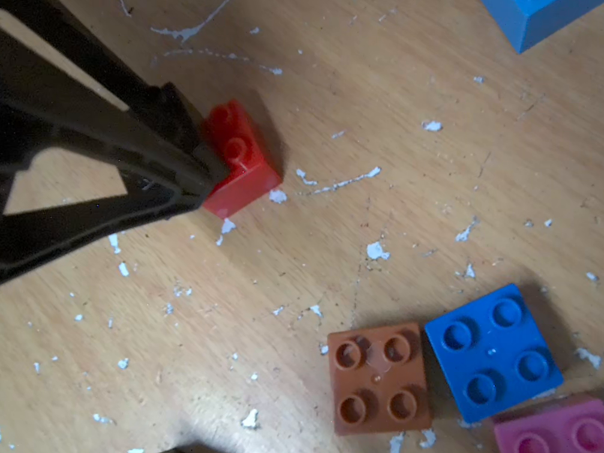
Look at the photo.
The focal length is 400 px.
- Would shoving the pink square at column 561, row 444 leftward bring it closer to the middle of the picture?
(A) yes (B) no
- (A) yes
- In top-left-origin pixel coordinates, would checking whether the y of the pink square at column 561, row 444 exceeds the y of the blue square at column 489, row 344 return true?
(A) no (B) yes
- (B) yes
- If you rotated this photo by 180 degrees, would the blue square at column 489, row 344 be the lower of the two, compared with the pink square at column 561, row 444?
(A) yes (B) no
- (A) yes
